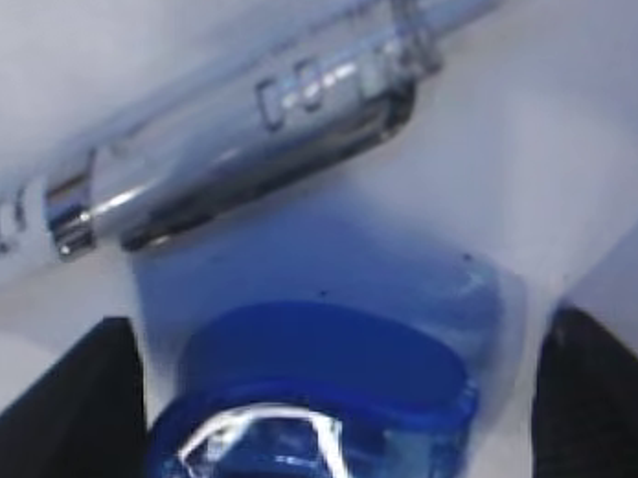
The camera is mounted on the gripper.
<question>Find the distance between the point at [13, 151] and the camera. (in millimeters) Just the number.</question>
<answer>118</answer>
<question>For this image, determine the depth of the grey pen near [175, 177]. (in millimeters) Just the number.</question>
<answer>105</answer>
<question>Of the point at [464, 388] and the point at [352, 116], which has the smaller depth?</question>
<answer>point at [352, 116]</answer>
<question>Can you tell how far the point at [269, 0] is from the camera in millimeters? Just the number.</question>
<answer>101</answer>
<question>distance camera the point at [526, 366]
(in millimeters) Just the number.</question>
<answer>124</answer>
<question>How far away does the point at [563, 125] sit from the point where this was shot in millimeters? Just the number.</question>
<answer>104</answer>
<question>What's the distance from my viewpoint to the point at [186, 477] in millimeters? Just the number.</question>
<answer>121</answer>
